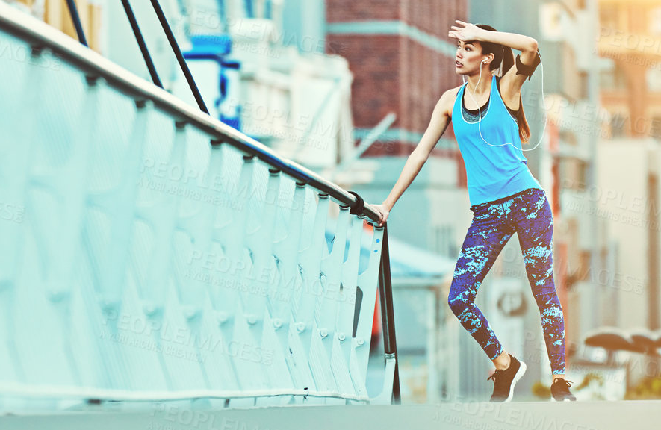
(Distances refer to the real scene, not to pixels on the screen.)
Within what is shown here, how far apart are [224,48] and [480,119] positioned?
48.6 feet

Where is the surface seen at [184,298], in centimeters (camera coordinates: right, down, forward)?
(-56, 32, 1405)

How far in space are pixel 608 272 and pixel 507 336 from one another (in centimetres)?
5207

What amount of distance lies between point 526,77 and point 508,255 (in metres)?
1.28

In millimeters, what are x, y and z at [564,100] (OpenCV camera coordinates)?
(3590, -1761, 55996)

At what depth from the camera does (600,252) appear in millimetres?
72547

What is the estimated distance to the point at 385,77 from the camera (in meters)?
47.6

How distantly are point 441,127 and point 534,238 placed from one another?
93cm

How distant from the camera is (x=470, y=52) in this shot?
19225mm

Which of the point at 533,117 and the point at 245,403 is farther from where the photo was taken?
the point at 533,117

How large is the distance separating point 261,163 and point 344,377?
329cm

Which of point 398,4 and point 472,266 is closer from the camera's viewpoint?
point 472,266

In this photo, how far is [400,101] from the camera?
48.0 m

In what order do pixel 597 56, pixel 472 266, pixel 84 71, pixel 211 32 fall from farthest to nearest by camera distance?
pixel 597 56 > pixel 211 32 > pixel 472 266 > pixel 84 71

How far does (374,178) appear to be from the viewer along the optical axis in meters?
45.2

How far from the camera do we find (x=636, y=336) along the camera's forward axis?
3309 centimetres

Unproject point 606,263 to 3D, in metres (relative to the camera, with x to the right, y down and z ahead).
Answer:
(5.56, 0.98, 73.41)

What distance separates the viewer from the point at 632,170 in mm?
74932

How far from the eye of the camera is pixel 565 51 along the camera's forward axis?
139 feet

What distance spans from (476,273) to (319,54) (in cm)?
2519

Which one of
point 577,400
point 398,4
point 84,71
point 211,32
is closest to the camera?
point 84,71

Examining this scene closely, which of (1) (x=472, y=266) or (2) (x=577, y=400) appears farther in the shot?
(1) (x=472, y=266)

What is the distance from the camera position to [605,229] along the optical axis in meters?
73.8
